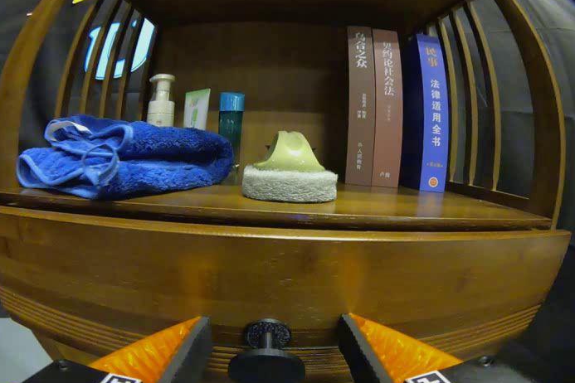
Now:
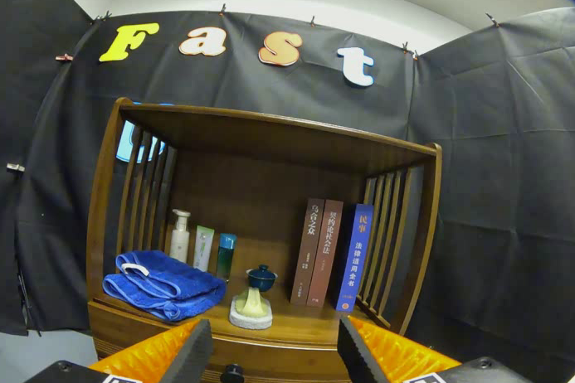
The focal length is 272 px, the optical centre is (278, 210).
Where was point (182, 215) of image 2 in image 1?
[162, 78]
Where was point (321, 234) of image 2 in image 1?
[377, 68]
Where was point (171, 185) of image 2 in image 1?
[150, 63]
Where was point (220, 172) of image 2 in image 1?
[214, 38]
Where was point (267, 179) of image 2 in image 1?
[279, 38]
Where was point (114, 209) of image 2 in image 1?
hidden
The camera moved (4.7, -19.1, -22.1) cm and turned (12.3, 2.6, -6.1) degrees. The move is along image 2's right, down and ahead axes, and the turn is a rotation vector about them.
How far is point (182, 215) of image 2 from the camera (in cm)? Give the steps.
Match in image 1: (162, 78)
Lens distortion: too large to triangulate
Depth by eye ~ 61.4 cm
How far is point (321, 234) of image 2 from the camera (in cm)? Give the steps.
Match in image 1: (377, 68)
Lens distortion: too large to triangulate
Depth by eye ~ 57.0 cm
